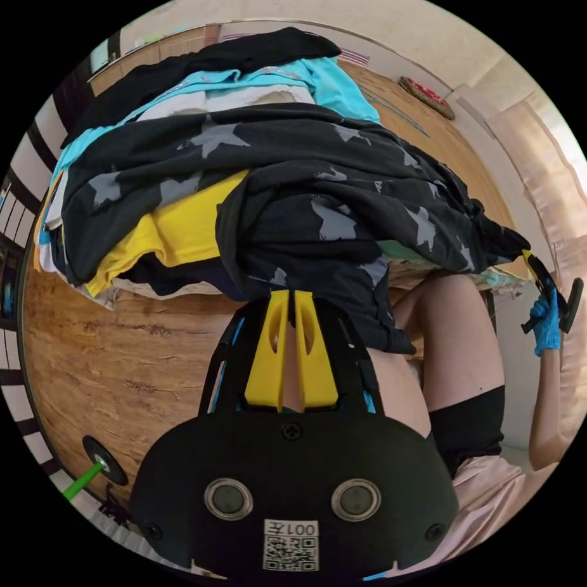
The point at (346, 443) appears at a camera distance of 4 cm.
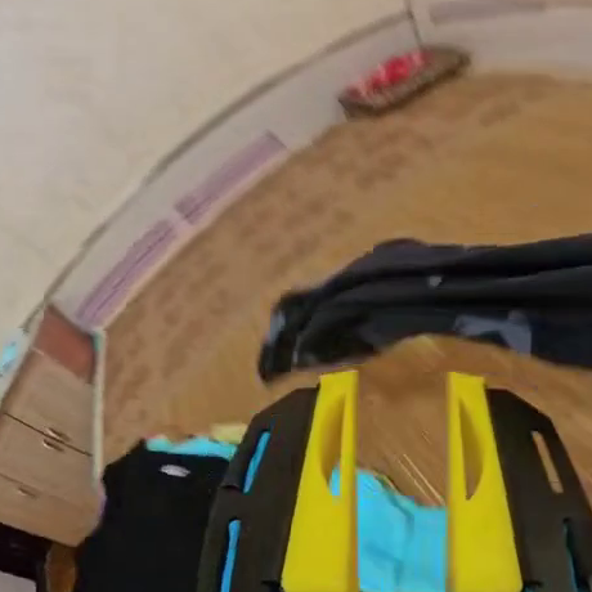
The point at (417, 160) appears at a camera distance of 99 cm.
